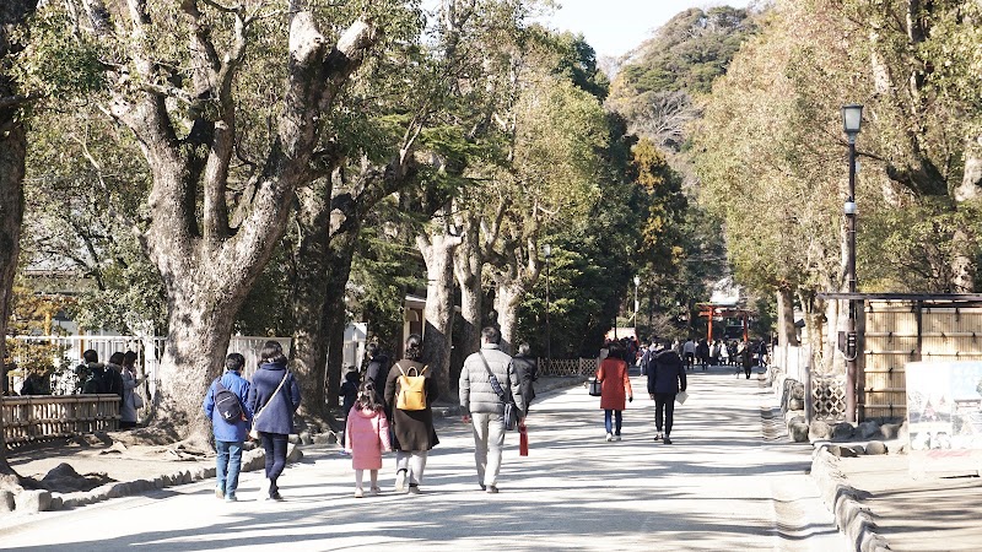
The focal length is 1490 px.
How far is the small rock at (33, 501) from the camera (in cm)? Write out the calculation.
Edges: (14, 501), (52, 499)
Real size ≈ 35.8 cm
Size in pixels = √((52 - 14)² + (501 - 499)²) = 38 px
Depth = focal length × real size / size in pixels = 1490 × 35.8 / 38 = 1403.7 cm
